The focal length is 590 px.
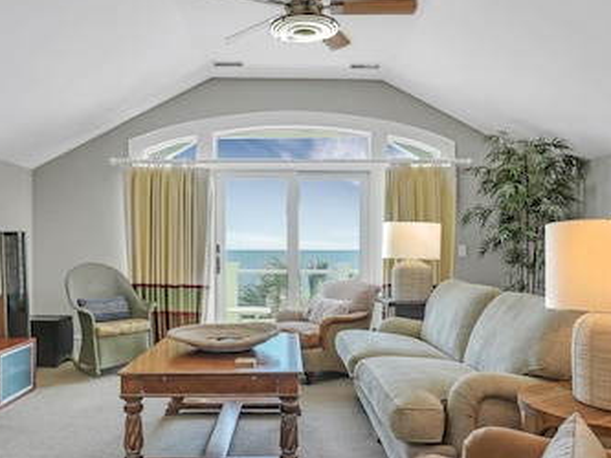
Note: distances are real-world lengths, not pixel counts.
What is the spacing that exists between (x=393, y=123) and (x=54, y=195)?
11.5ft

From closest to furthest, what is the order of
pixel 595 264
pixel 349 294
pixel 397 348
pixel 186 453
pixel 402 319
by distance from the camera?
pixel 595 264, pixel 186 453, pixel 397 348, pixel 402 319, pixel 349 294

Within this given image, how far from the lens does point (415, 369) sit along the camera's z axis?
2912 millimetres

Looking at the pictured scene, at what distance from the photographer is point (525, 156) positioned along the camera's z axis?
5334 mm

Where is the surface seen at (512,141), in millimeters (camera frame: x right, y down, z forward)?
(1906, -796, 5519)

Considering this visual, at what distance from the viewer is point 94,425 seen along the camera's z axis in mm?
3517

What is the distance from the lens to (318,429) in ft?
11.3

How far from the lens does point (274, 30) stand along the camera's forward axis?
324 cm

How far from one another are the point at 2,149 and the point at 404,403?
421 cm

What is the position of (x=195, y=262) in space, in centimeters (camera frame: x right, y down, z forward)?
(-109, 34, 583)

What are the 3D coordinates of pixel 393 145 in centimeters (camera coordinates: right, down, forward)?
(92, -87, 627)

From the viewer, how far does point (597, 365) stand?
1952 millimetres

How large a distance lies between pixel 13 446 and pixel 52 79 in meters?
2.57

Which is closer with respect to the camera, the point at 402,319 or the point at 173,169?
the point at 402,319

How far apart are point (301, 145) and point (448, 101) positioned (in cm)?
151

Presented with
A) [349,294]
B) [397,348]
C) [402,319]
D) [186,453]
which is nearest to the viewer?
[186,453]

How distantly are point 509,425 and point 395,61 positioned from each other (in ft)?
12.8

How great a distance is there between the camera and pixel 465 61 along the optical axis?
4.75m

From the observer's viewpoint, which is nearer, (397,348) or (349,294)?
(397,348)

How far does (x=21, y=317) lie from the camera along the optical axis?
180 inches

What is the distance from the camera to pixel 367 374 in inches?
121

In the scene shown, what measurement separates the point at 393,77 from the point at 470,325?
3.19 m

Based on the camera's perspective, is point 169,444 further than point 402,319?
No
